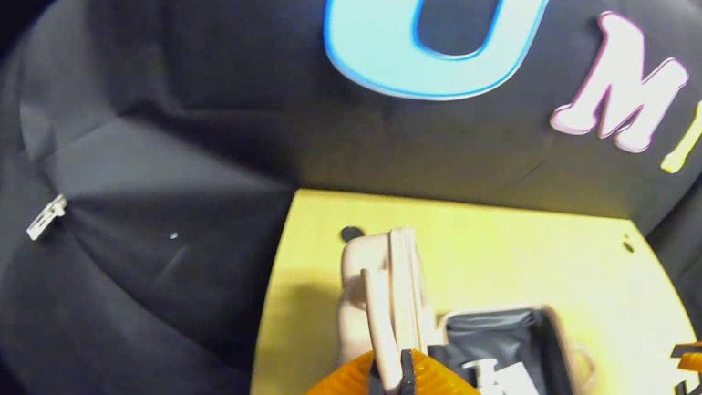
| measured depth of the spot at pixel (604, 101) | 37.2 centimeters |
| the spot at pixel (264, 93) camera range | 41.0 centimeters |
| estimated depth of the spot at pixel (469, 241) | 61.5 centimeters |
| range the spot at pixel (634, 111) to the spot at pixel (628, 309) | 55.2 centimeters |
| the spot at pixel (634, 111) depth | 37.0 centimeters |
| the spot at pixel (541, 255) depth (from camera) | 58.6 centimeters |
